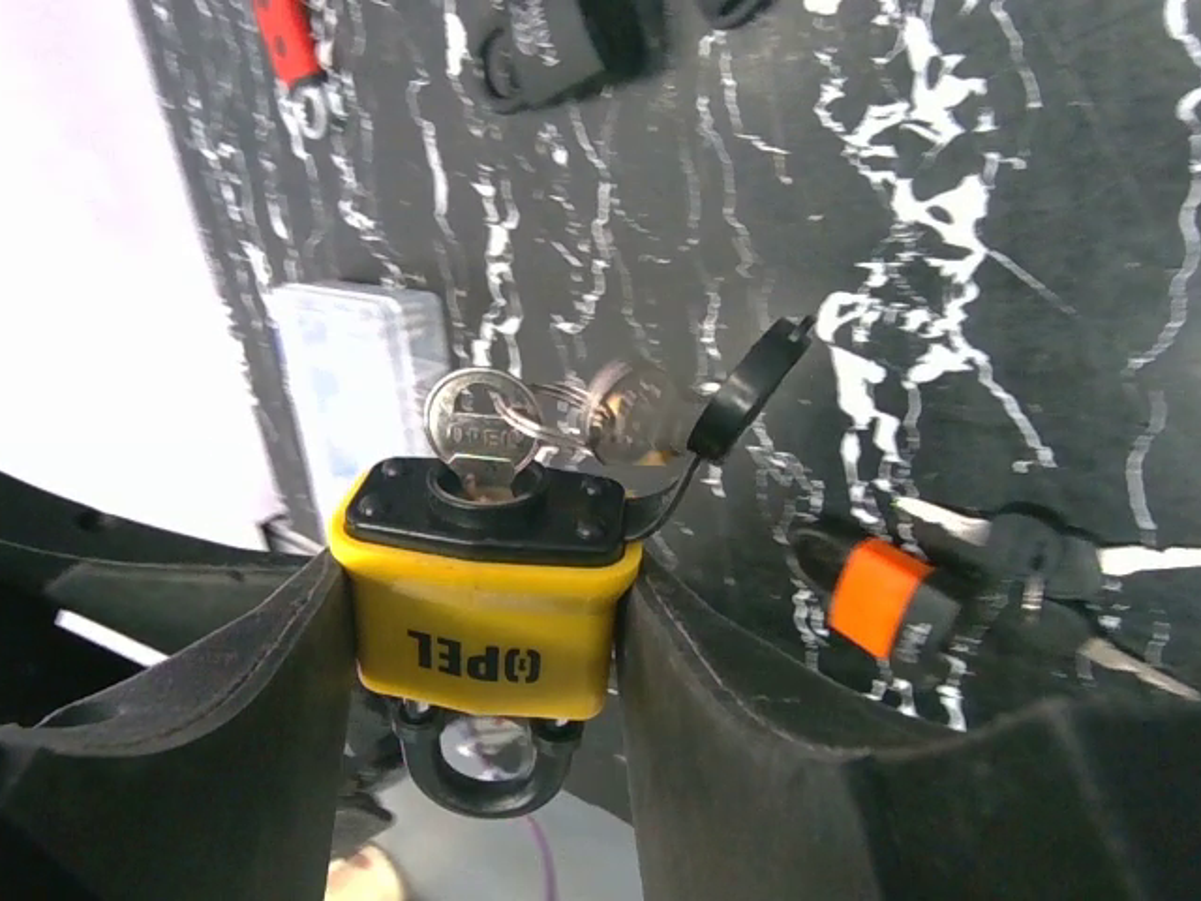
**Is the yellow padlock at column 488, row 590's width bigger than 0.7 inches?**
Yes.

